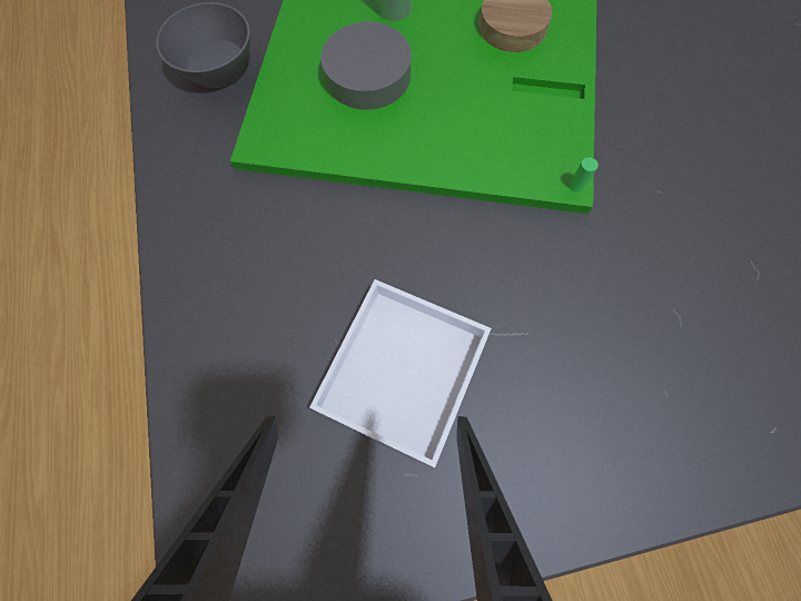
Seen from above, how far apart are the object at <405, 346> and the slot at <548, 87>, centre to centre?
7.7 inches
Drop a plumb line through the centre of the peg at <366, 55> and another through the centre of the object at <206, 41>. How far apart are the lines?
4.0 inches
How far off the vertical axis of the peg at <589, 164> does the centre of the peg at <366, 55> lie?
5.7 inches
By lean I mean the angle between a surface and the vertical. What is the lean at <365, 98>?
0 deg
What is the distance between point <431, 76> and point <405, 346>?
6.8 inches
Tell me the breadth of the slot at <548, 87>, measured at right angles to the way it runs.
0.4 inches
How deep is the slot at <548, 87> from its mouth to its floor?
0.2 inches
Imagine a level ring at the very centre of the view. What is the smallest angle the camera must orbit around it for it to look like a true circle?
20 deg
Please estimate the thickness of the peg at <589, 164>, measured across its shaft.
0.3 inches
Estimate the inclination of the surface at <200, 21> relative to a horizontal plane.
67 deg
